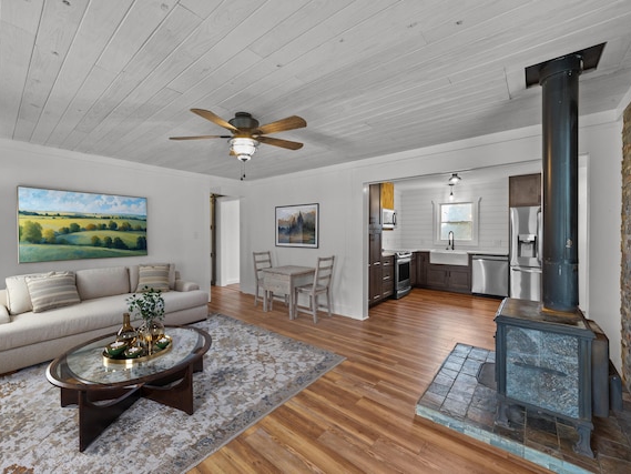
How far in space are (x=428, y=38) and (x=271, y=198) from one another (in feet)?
14.5

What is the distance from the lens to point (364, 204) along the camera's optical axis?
14.7 feet

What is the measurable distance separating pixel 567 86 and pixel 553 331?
1549mm

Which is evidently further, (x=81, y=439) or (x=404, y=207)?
(x=404, y=207)

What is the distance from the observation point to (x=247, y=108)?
2428 mm

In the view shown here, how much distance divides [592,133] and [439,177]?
2.91 metres

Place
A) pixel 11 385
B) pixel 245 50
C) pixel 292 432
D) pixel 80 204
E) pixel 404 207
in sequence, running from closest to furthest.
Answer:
pixel 245 50 < pixel 292 432 < pixel 11 385 < pixel 80 204 < pixel 404 207

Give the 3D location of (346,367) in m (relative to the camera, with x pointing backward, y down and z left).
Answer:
(-2.90, 1.32, -0.31)

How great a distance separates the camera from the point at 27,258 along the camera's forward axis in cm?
346

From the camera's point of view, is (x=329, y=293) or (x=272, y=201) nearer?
(x=329, y=293)

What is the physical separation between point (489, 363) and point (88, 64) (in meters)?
3.99

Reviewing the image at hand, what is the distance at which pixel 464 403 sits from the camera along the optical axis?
7.35ft

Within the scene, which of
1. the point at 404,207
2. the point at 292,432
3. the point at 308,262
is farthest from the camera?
the point at 404,207

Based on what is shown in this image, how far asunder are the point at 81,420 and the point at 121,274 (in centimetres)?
269

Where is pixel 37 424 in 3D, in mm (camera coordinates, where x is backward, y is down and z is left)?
(-1969, 1323, 1969)

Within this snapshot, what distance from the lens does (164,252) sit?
483 centimetres

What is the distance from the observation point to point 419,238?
7458mm

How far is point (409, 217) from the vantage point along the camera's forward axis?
757cm

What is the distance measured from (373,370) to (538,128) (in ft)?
9.52

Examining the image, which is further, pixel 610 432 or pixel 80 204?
pixel 80 204

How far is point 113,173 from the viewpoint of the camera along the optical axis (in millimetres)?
4208

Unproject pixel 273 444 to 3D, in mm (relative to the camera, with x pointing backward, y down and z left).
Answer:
(-1861, 1347, 278)

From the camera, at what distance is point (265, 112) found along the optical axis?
2.52m
